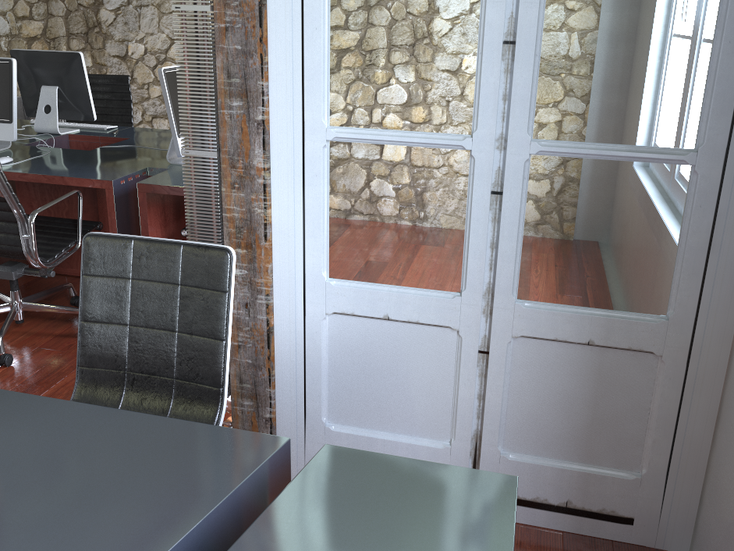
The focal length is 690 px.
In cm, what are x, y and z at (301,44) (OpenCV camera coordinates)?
(-18, -62, 181)

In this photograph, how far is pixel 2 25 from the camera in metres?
5.29

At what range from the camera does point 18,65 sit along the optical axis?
4.08m

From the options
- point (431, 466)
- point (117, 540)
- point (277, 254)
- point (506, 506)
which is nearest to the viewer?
point (117, 540)

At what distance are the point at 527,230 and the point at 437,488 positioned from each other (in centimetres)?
82

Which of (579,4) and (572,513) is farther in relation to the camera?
(572,513)

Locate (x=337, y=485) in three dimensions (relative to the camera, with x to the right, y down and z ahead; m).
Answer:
(-0.05, 0.38, 1.30)

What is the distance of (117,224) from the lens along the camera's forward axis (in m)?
3.18

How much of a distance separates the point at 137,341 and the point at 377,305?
0.67m

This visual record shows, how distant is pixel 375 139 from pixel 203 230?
1.99 ft

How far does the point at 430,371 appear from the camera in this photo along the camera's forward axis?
2081 mm

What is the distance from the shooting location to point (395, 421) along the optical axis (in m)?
2.17

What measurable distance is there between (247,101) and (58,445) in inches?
39.4

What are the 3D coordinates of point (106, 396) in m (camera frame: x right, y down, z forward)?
(-0.69, 0.32, 1.85)

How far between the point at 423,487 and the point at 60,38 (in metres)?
5.11

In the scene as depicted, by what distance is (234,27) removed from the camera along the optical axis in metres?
1.83

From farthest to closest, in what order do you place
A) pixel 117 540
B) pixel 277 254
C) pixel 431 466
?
pixel 277 254, pixel 431 466, pixel 117 540

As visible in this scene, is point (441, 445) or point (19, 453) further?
point (441, 445)

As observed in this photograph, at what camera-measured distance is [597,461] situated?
2.05 metres

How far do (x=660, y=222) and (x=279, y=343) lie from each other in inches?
45.3

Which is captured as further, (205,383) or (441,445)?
(441,445)

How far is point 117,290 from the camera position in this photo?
1.82 m

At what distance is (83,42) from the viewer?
5164 mm
